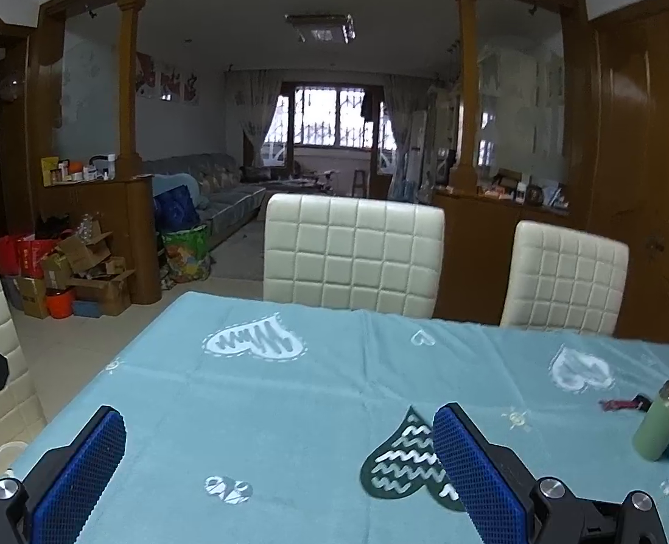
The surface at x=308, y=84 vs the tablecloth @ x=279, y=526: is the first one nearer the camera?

no

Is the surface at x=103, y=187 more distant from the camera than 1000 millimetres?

yes

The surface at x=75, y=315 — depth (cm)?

approximately 201 centimetres

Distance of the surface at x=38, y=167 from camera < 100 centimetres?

no

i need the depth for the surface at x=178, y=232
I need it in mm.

approximately 2569 millimetres

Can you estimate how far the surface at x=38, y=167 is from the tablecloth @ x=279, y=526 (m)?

approximately 2.78 metres

